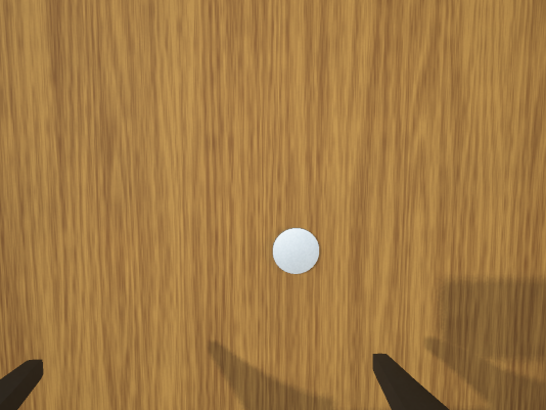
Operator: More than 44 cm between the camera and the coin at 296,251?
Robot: No
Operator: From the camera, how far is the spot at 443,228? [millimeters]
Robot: 191 mm
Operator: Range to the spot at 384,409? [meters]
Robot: 0.20 m
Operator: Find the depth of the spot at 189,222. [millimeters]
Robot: 184 mm
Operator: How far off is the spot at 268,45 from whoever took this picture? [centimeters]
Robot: 18 cm
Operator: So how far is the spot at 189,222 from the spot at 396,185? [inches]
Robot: 3 in
